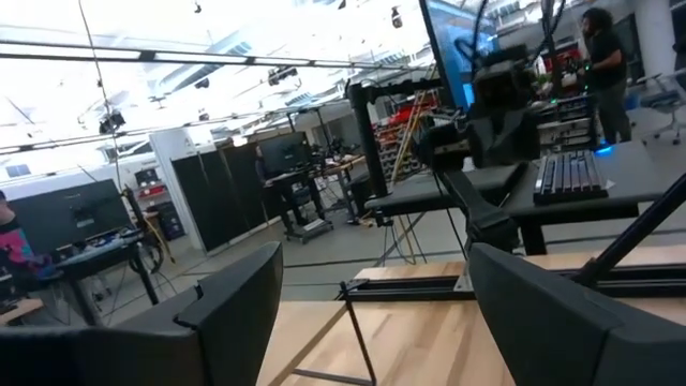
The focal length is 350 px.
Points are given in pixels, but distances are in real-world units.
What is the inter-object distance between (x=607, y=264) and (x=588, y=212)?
0.267 m

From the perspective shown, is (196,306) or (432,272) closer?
(196,306)

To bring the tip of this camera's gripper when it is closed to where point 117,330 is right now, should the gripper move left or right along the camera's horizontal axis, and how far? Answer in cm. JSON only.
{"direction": "left", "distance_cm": 3.7}

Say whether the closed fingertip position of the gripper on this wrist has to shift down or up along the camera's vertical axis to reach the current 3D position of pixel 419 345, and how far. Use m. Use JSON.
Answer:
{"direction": "down", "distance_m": 0.250}

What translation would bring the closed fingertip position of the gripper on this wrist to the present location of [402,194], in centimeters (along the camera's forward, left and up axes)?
(103.4, -17.5, 2.2)

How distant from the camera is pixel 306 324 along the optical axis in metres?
0.530

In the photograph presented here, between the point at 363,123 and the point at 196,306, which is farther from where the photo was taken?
the point at 363,123

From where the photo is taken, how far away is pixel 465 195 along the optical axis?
25.80 inches

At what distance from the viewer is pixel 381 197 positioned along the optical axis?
1.212 m

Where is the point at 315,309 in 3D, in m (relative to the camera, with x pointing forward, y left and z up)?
(0.567, 0.050, -0.186)

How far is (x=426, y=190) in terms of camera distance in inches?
43.65

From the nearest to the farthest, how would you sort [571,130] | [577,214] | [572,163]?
1. [571,130]
2. [577,214]
3. [572,163]

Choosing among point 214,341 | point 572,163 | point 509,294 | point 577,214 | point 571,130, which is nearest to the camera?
point 214,341

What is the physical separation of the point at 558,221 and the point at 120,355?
37.34 inches

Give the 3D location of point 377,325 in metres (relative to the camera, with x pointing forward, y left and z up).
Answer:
(0.722, -0.066, -0.270)

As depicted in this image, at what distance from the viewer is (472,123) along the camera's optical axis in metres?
0.410

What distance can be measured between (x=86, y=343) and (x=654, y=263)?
0.784m

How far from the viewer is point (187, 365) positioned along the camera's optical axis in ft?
0.177

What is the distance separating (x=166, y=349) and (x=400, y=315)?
28.97 inches

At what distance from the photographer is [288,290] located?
10.557 feet

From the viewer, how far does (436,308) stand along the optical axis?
716 millimetres

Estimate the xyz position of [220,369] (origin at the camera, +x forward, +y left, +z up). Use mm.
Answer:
(65, 24, -33)

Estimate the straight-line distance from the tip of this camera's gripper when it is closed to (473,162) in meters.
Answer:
0.323

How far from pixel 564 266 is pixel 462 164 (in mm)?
376

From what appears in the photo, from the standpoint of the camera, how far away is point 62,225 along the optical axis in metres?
2.504

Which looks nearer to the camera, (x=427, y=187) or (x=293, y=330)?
(x=293, y=330)

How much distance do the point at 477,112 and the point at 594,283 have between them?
1.302 feet
